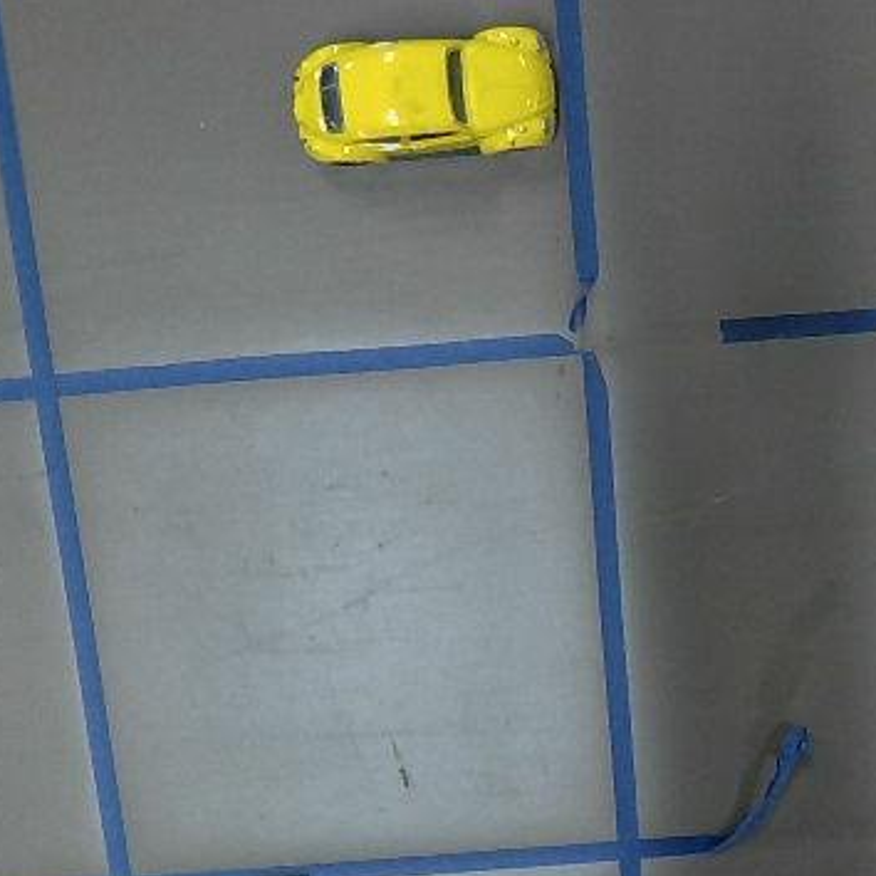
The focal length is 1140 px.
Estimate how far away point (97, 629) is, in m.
0.53
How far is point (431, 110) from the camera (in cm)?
45.1
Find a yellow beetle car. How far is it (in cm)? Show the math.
Location: (404, 97)
Edge pixels: (294, 106), (553, 85)
Size in the image = √((553 - 294)² + (106 - 85)²) = 260 px
Actual size ≈ 10.5 cm
Distance from the camera = focal length · actual size / size in the image = 1140 · 10.5 / 260 = 46.0 cm
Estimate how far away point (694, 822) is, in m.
0.54
